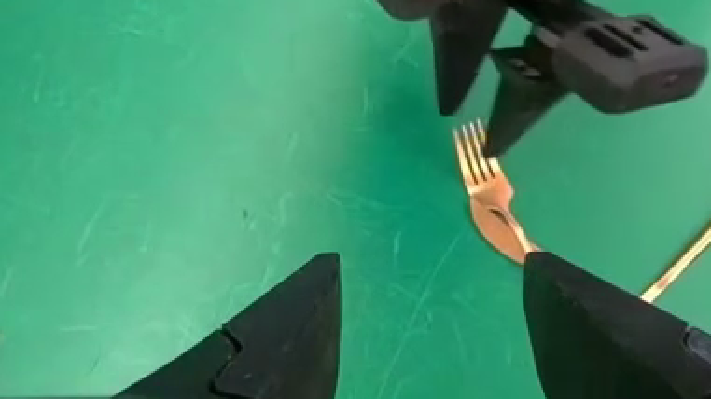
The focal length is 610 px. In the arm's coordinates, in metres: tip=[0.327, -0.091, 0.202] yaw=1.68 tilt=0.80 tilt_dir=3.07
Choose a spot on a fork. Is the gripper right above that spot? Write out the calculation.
Fork: at (487, 185)
Going straight down, the gripper lands at: (325, 393)
Error right in the image ≈ 0.089 m
Error up in the image ≈ 0.115 m
Image right, in the arm's axes = (cos(yaw), sin(yaw)) = (cos(1.68), sin(1.68)) = (-0.109, 0.994)
Image up, in the arm's axes = (-sin(yaw), cos(yaw)) = (-0.994, -0.109)
Move = error right * image right + error up * image up = 0.089 * (-0.109, 0.994) + 0.115 * (-0.994, -0.109) = (-0.124, 0.076) m
Target = tip + move = (0.327, -0.091) + (-0.124, 0.076) = (0.203, -0.015) m
Length of the move = sqrt((-0.124)^2 + 0.076^2) = 0.145 m
Lined up (within 0.02 m)? 0.145 >= 0.02, so no
